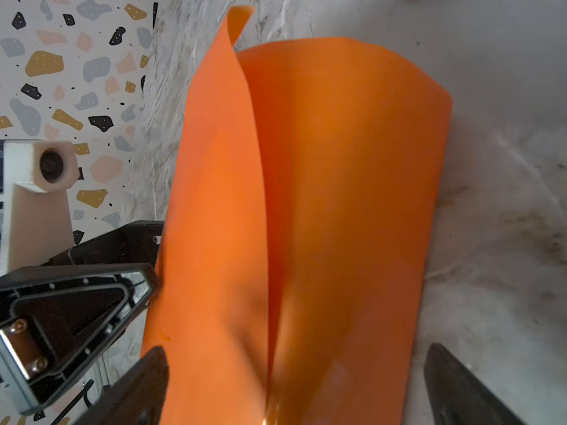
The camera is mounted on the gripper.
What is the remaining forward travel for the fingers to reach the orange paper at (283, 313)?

6 mm

